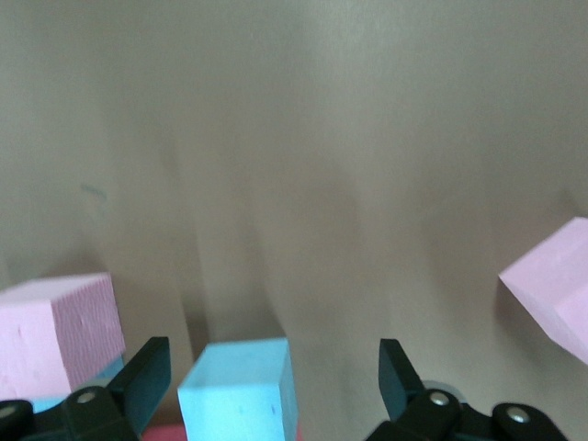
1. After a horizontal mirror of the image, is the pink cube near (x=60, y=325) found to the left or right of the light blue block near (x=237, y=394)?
right
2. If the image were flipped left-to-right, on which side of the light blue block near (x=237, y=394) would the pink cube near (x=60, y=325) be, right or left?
right
